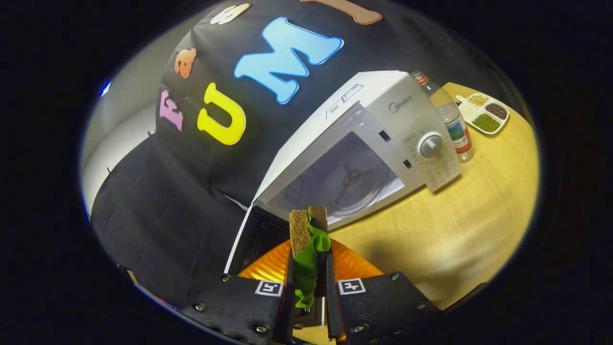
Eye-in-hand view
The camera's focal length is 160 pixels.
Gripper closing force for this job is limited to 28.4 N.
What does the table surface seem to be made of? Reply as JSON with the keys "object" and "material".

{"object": "table surface", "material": "wood or wood-look laminate"}

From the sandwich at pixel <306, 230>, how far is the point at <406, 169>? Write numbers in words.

twenty-two centimetres

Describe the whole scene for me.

A gripper holds something brown and green in front of an open white microwave on a light wooden table. Bottles and a small divided white tray sit beyond the microwave, and a dark cloth with large colourful letters hangs behind it. The view is a round fisheye image with black corners.

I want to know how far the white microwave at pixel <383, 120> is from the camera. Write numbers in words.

sixteen centimetres

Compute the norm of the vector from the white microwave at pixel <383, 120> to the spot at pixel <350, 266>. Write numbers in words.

seventeen centimetres

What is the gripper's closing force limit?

28.4 N

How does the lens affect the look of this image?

Strong fisheye distortion with dark corners

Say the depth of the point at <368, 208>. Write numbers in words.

thirty-four centimetres

